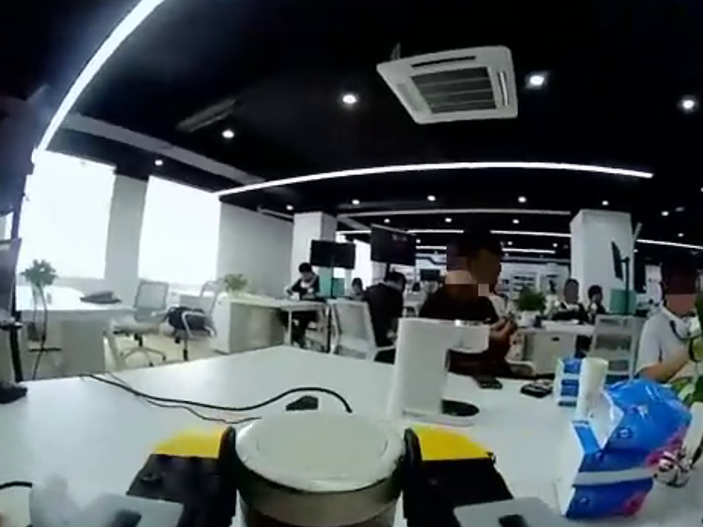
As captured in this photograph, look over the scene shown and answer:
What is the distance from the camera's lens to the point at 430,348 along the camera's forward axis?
2.150ft

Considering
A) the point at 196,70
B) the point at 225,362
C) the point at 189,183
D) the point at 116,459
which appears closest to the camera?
the point at 116,459

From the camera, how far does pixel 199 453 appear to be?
0.071m

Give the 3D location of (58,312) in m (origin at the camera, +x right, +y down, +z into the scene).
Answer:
(-1.933, 0.287, 1.443)

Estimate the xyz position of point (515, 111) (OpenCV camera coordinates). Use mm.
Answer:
(1513, -1384, 2397)

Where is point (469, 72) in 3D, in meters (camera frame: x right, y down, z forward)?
(0.947, -1.476, 2.032)

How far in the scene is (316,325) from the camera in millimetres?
4487

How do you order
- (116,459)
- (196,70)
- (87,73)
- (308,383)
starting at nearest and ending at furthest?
(116,459) < (308,383) < (87,73) < (196,70)

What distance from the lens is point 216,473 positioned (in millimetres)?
64

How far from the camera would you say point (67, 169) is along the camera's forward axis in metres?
3.169

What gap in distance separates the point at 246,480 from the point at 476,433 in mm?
611

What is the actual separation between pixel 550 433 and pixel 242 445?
0.694 m

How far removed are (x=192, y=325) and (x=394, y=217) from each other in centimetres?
421.9

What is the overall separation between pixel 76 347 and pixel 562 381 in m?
3.179

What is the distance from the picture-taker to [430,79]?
7.302ft

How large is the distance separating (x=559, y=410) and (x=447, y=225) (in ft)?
18.252

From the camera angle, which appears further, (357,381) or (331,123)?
(331,123)

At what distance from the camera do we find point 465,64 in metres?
1.950

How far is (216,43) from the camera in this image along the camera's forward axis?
2.160 metres

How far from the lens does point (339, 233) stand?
6270mm

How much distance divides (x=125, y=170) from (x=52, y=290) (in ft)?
9.268

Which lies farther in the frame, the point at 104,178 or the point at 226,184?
the point at 226,184

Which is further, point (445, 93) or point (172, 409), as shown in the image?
point (445, 93)
